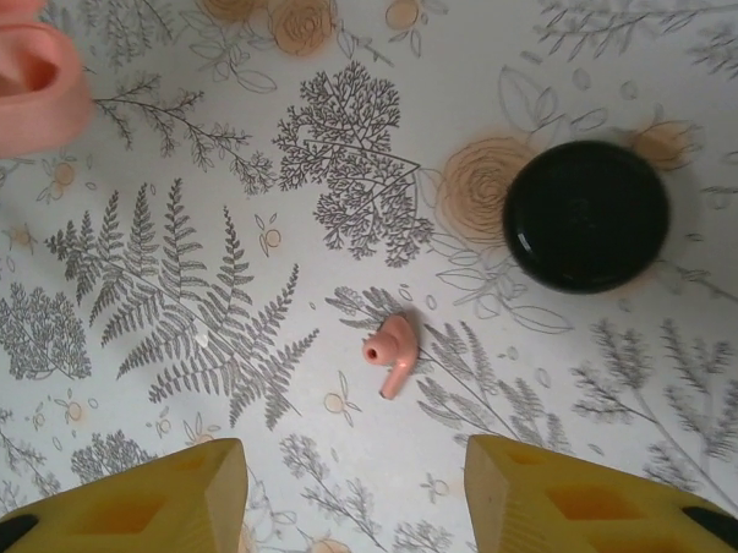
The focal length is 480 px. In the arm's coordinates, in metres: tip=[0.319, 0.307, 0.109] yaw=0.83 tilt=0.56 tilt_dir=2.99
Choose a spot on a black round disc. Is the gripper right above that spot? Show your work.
Black round disc: at (586, 208)
Where the gripper would land: (434, 374)
Offset right in the picture ≈ 0.051 m
Offset up in the picture ≈ 0.056 m
Picture right, in the arm's axes = (cos(yaw), sin(yaw)) = (cos(0.83), sin(0.83)) = (0.675, 0.738)
Picture up, in the arm's axes = (-sin(yaw), cos(yaw)) = (-0.738, 0.675)
Move = offset right × picture right + offset up × picture up = 0.051 × (0.675, 0.738) + 0.056 × (-0.738, 0.675) = (-0.007, 0.075) m
New position = tip + move = (0.319, 0.307) + (-0.007, 0.075) = (0.312, 0.382) m
Distance to move = √((-0.007)² + 0.075²) = 0.075 m
Lined up (within 0.02 m)? 0.075 ≥ 0.02, so no
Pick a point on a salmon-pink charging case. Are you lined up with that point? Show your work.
Salmon-pink charging case: at (21, 87)
Where the gripper would land: (434, 374)
Offset right in the picture ≈ -0.078 m
Offset up in the picture ≈ 0.081 m
Picture right, in the arm's axes = (cos(yaw), sin(yaw)) = (cos(0.83), sin(0.83)) = (0.675, 0.738)
Picture up, in the arm's axes = (-sin(yaw), cos(yaw)) = (-0.738, 0.675)
Move = offset right × picture right + offset up × picture up = -0.078 × (0.675, 0.738) + 0.081 × (-0.738, 0.675) = (-0.112, -0.003) m
New position = tip + move = (0.319, 0.307) + (-0.112, -0.003) = (0.207, 0.304) m
Distance to move = √((-0.112)² + (-0.003)²) = 0.112 m
Lined up (within 0.02 m)? 0.112 ≥ 0.02, so no
